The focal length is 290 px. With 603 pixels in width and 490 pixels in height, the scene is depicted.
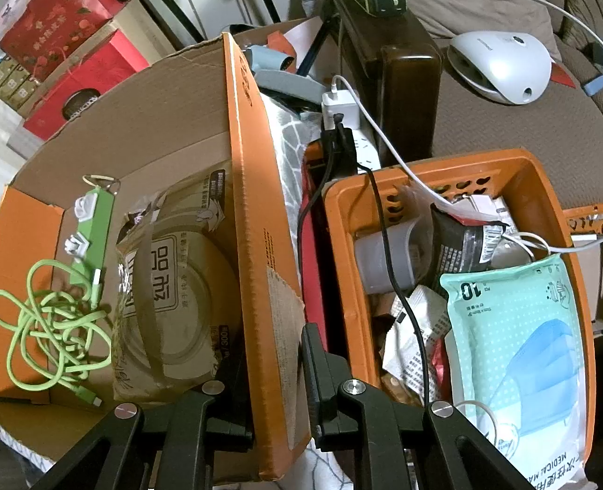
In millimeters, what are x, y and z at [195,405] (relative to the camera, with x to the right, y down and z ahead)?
(-28, 42, 63)

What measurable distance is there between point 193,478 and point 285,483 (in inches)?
5.23

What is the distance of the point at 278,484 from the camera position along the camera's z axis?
0.428 ft

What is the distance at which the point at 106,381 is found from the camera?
207 millimetres

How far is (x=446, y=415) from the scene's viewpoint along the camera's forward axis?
0.06 m

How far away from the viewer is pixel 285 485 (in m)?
0.13

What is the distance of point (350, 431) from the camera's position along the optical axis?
6.3 centimetres

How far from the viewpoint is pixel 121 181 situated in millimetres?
291

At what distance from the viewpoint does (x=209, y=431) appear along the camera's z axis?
0.197 feet

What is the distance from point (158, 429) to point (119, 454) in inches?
0.59

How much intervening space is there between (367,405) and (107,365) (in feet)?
0.84

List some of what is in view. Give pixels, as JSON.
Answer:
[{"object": "tan wrapped pack", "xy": [175, 293]}, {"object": "teal mask packet", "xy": [518, 345]}, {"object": "green power strip", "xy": [93, 237]}, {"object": "tangled green cable", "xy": [48, 326]}, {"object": "sofa", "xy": [522, 134]}, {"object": "orange plastic basket", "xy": [536, 171]}]

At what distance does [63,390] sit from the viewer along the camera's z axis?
0.21 m

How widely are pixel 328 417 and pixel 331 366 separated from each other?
0.083 feet

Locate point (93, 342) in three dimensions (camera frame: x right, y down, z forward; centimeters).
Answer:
(-21.6, 9.8, 22.9)
